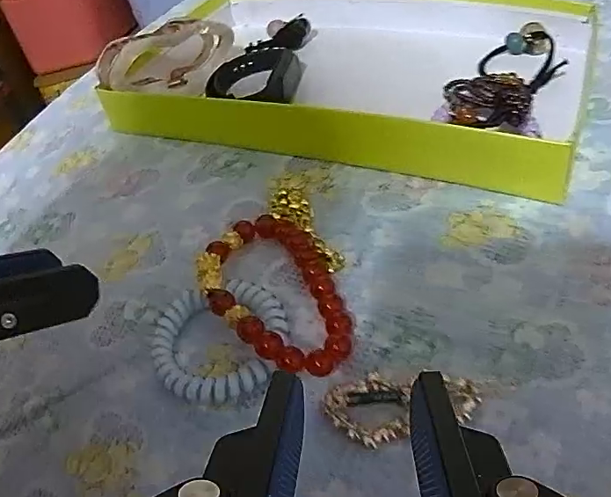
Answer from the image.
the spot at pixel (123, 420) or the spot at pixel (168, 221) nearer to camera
The spot at pixel (123, 420).
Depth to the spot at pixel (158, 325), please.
Around 8.1 inches.
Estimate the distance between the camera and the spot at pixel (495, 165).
Around 8.4 inches.
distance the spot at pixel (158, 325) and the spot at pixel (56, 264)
Around 1.9 inches.
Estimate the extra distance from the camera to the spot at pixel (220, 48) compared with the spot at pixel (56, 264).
Around 5.6 inches.
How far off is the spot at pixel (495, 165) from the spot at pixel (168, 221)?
Around 6.0 inches.
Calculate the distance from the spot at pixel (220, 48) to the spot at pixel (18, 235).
Around 6.9 inches.
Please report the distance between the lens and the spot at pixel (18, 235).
Around 11.2 inches.
